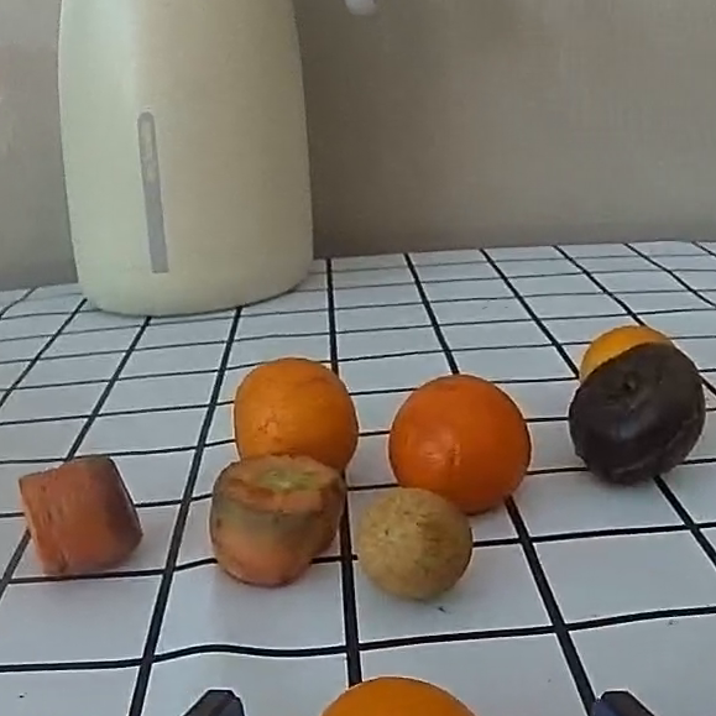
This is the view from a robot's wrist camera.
Query: If something struck the dark fruit at (641, 407) on its left as seen in the photo, would the dark fruit at (641, 407) move toward the middle or the edge of the frame?
Result: The edge
Query: Which half of the photo would you search to find the dark fruit at (641, 407), right or left?
Result: Right
